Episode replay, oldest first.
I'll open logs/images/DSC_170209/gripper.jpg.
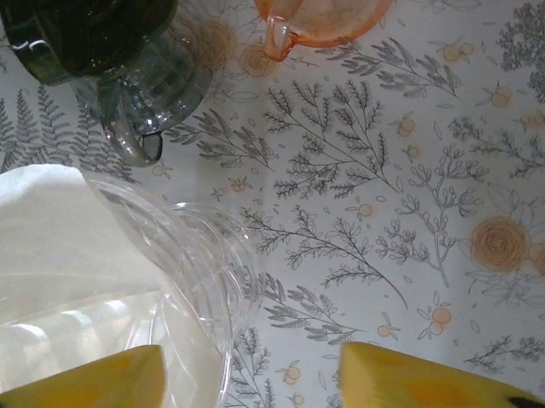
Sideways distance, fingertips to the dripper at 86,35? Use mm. 81 left
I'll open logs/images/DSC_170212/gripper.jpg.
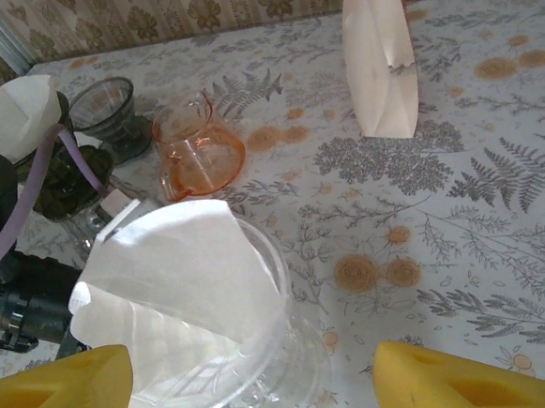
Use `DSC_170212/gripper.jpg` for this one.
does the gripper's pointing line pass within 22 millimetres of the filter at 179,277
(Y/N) N
